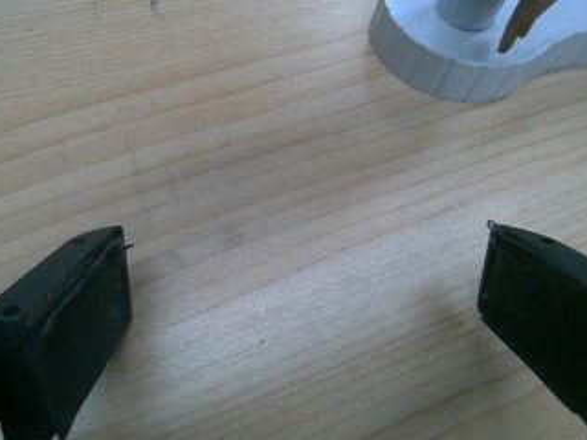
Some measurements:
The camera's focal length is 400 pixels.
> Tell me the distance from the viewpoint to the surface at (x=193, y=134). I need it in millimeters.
Around 122 millimeters.
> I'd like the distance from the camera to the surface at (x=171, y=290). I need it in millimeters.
Around 100 millimeters.
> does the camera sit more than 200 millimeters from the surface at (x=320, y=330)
Nope.
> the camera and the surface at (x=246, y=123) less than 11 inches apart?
Yep.
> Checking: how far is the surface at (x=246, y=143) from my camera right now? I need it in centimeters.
Around 12 centimeters.
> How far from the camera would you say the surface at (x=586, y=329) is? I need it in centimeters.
Around 7 centimeters.
